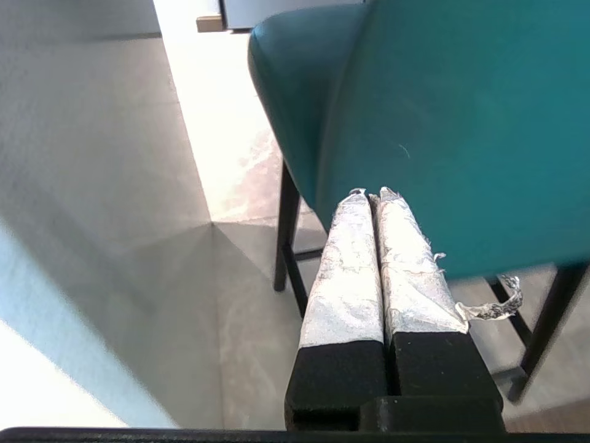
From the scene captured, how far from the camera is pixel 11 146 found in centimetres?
20.8

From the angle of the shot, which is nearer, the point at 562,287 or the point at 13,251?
the point at 13,251

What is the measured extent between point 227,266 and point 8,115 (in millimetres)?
811

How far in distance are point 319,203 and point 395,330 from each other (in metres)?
0.23

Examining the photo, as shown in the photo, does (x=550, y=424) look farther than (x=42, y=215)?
Yes

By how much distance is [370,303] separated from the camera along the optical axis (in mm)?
87

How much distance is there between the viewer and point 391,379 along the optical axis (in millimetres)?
73

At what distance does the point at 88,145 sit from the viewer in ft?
1.06

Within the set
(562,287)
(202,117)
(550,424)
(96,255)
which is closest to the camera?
(96,255)

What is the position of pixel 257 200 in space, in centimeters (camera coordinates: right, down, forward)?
(-10.4, -6.0, 115.5)

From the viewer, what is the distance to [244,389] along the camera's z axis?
2.616ft

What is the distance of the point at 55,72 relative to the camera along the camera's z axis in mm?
276

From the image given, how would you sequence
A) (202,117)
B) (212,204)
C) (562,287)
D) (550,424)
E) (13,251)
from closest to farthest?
(13,251), (562,287), (550,424), (212,204), (202,117)

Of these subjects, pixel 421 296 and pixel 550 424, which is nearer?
pixel 421 296

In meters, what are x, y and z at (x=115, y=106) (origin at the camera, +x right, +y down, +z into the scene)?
(-0.176, -0.113, 0.414)

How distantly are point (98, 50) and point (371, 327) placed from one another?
0.40 m

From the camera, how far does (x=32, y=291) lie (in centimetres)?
22.1

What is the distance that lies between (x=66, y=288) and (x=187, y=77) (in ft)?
4.88

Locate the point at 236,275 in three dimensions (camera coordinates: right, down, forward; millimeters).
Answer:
(-139, 132, 982)

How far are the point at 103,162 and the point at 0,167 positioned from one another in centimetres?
15.7

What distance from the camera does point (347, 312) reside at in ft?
0.28

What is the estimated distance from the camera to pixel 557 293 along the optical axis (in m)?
0.49

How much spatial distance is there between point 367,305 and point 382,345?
1.2cm
